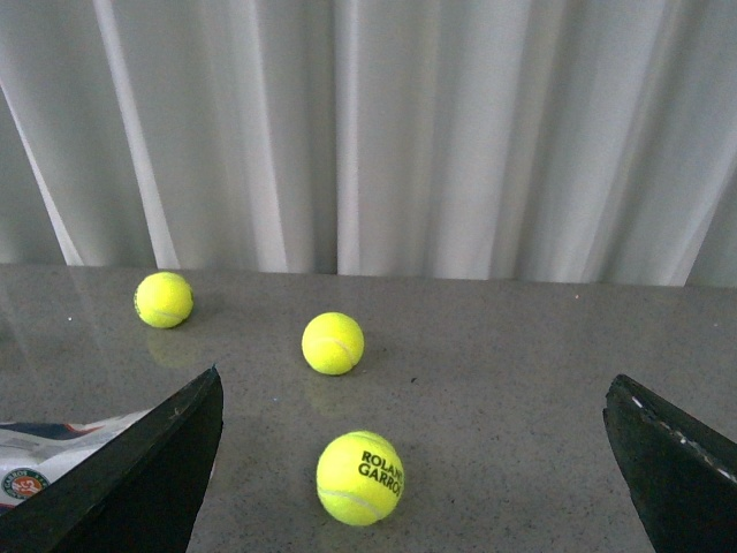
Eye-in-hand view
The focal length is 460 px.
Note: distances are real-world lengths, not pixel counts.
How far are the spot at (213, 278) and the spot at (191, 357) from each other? 19.1 cm or so.
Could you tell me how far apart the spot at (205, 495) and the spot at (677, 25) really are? About 71.1 cm apart.
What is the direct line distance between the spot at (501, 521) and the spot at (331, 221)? Close to 47.5 cm.
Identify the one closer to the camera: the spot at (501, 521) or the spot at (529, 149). The spot at (501, 521) is closest.
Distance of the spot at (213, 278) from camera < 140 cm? Yes.
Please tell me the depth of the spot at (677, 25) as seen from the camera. Its depth is about 53.7 cm.
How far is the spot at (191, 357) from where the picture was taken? That's 53.2 cm.
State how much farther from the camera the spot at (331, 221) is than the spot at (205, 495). 32.9 cm behind.
